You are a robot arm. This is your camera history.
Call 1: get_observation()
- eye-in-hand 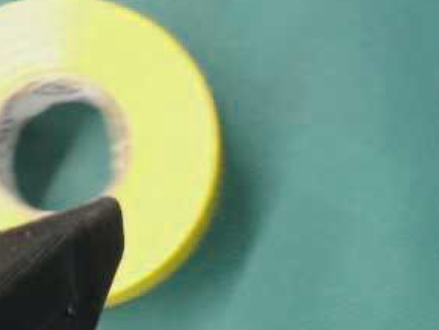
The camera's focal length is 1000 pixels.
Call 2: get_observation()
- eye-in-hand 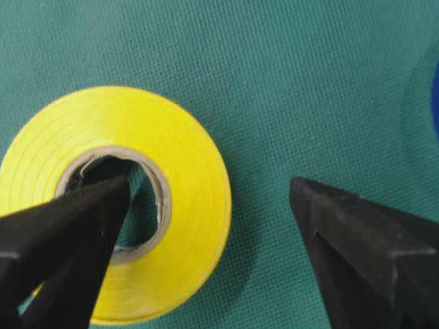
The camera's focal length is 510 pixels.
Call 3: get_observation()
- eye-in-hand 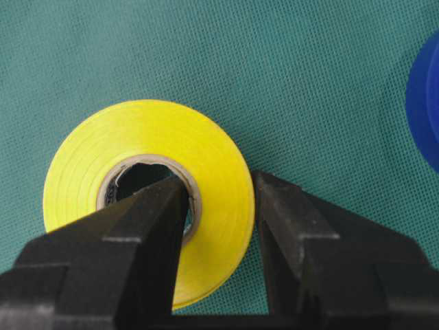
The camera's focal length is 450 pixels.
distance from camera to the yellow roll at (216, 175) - 0.146 m
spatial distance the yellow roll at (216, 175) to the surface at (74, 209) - 0.048 m
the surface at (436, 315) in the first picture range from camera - 0.234 m
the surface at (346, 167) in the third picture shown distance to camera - 0.169 m
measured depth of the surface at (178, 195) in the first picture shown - 0.224 m
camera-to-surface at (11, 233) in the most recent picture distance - 0.179 m
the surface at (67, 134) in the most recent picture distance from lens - 0.177 m
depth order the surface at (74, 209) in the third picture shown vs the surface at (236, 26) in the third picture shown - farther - the surface at (236, 26) in the third picture shown
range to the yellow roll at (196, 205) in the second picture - 0.149 m
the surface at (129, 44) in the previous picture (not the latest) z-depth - 0.177 m
